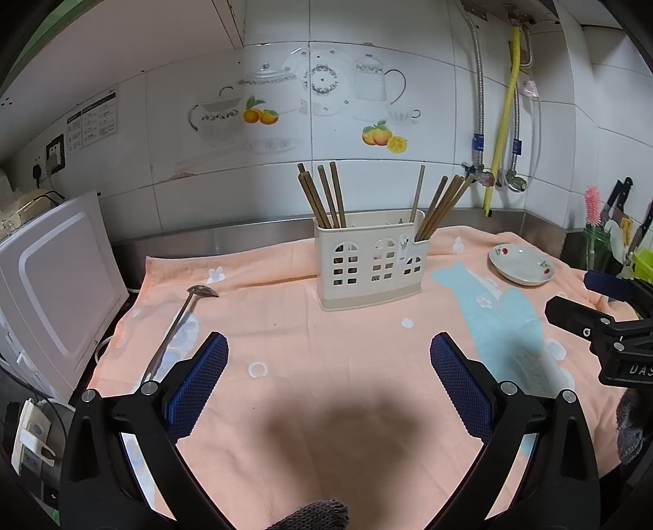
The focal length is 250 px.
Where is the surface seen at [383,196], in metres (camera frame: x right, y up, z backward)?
(0.114, 0.142, -0.511)

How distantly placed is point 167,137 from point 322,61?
0.325 m

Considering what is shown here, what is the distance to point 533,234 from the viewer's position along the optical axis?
0.570m

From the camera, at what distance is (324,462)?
0.623 feet

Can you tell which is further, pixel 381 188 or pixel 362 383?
pixel 381 188

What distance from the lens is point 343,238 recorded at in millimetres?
353

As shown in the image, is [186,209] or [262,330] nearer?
[262,330]

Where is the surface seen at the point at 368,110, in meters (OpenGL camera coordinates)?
(0.076, 0.299, -0.419)

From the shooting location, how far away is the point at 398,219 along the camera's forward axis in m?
0.429

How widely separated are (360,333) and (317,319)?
72 mm

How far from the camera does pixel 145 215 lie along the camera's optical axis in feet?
1.379

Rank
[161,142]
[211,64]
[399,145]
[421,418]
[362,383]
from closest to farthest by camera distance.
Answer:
[421,418]
[362,383]
[211,64]
[161,142]
[399,145]

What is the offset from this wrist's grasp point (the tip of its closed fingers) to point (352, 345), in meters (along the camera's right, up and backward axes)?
(0.033, -0.081, -0.209)

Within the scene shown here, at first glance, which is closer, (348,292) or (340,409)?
(340,409)

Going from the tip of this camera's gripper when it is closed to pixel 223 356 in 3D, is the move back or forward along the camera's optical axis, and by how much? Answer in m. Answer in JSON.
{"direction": "back", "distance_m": 0.033}

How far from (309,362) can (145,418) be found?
0.280m

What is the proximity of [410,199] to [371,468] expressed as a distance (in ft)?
1.658

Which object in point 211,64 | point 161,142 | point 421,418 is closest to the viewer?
point 421,418

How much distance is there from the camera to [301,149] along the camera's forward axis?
43.6cm

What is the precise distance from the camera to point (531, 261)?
1.606 ft

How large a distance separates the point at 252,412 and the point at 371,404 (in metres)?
0.135

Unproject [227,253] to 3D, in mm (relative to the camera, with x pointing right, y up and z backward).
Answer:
(-203, 21, -472)

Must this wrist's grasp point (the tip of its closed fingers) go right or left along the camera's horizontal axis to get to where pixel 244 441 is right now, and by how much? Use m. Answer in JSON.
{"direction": "left", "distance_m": 0.089}

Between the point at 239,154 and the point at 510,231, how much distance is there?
735 mm

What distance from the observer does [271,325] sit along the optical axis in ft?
1.227

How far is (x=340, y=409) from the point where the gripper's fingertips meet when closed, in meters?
0.175

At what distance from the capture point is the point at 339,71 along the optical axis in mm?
372
